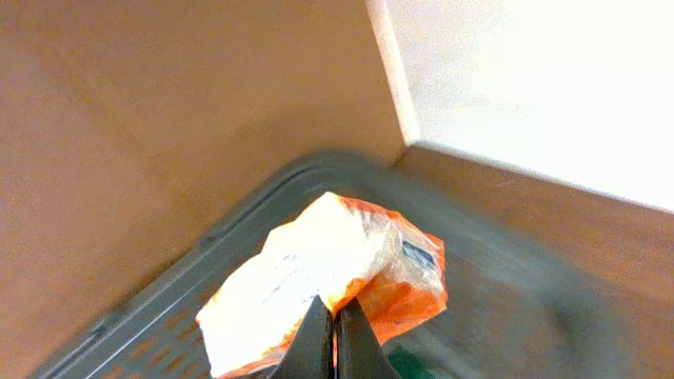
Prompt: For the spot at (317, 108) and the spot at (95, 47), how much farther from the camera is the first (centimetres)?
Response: 21.4 cm

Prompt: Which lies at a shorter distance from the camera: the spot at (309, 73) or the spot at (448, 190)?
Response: the spot at (309, 73)

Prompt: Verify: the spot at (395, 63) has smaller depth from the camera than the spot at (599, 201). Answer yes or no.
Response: no

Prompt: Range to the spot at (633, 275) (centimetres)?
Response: 45.0 cm

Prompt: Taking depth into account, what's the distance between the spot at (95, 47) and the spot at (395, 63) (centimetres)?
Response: 46.8 cm

